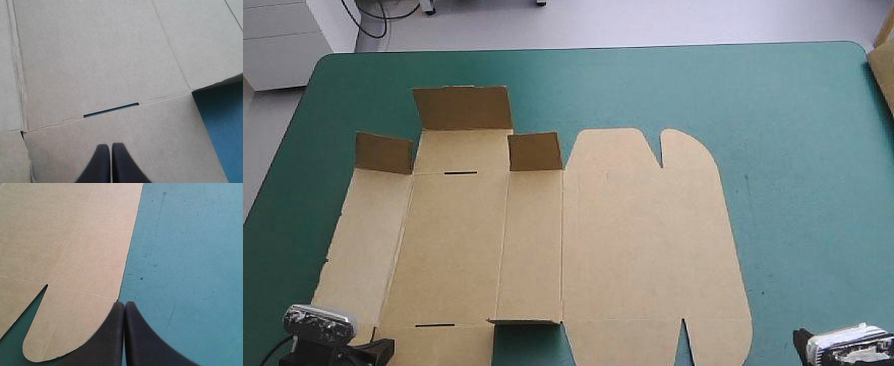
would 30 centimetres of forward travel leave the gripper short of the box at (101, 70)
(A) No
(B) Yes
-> A
